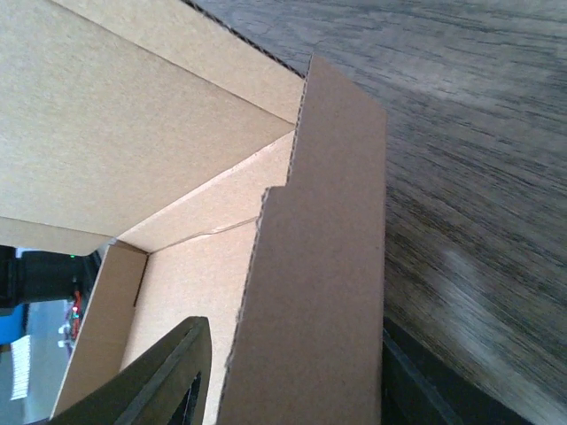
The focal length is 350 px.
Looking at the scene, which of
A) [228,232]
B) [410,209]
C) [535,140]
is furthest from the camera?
[228,232]

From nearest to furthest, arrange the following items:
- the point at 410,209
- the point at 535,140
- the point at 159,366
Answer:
the point at 159,366, the point at 535,140, the point at 410,209

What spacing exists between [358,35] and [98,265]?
0.368 metres

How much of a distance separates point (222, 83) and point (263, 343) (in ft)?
0.229

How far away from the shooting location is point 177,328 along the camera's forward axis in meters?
0.083

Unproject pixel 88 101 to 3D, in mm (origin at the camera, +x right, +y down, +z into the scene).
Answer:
(-59, -34, 104)

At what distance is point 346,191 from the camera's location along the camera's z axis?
0.082 metres

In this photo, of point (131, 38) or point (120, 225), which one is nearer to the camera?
point (131, 38)

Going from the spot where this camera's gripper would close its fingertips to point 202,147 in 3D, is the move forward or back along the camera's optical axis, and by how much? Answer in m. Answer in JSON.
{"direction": "forward", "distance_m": 0.032}

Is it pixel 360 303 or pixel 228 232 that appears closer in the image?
pixel 360 303

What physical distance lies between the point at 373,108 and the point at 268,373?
7.3cm

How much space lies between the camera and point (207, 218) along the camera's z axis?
0.188 m

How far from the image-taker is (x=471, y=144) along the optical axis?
116 mm

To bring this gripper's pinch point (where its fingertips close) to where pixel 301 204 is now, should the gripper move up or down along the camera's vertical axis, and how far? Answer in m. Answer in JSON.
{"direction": "up", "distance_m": 0.036}

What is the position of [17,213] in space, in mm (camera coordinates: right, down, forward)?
(-148, 1, 192)

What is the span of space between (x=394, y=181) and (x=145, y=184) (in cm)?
10.9

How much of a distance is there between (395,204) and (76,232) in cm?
20.0

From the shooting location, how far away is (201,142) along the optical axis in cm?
12.5

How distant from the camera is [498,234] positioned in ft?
0.357

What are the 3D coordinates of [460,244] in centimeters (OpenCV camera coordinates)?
(6.1, 1.1, 11.7)

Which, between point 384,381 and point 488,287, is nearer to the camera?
point 384,381

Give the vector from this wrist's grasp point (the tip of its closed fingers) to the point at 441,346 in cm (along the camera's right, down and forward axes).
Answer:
(5.4, 1.2, 2.4)

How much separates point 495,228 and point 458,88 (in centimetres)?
5.1

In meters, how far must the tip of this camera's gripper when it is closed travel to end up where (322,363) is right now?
0.029

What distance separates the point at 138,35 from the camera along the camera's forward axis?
0.269 feet

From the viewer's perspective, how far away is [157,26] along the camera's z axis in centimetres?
7.9

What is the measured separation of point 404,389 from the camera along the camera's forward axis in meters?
0.071
